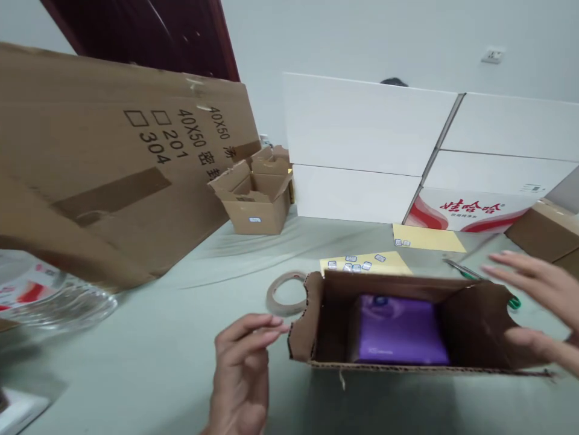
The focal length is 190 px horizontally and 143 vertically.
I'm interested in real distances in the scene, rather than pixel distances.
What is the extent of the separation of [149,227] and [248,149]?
1.355 ft

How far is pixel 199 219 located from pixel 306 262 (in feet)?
0.972

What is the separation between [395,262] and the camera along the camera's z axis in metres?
0.412

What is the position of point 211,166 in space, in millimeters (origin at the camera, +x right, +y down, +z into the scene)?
(-179, -168, 572)

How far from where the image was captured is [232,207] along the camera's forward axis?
517mm

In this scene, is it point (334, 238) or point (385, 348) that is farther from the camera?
point (334, 238)

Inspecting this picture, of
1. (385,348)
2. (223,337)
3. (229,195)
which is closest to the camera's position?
(223,337)

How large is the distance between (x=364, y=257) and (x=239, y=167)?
457 millimetres

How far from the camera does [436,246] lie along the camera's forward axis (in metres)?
0.445

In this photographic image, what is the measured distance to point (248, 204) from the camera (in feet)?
1.669

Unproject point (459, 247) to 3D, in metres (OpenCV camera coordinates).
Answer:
(0.473, 0.118, 0.422)

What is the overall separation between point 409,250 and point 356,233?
162 mm

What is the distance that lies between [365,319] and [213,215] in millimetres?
508

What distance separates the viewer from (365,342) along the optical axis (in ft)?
0.727

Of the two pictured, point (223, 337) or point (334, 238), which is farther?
point (334, 238)

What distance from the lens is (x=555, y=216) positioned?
0.303 meters

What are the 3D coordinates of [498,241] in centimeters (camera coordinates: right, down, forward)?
(63.8, 10.0, 42.1)

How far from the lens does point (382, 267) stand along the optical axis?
1.327 ft

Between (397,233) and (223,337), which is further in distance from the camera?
(397,233)

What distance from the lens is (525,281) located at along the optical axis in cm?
10.8

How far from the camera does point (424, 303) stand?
24.5cm

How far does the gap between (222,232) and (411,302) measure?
0.508 metres

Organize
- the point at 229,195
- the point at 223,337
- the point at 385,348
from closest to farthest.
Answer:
the point at 223,337, the point at 385,348, the point at 229,195
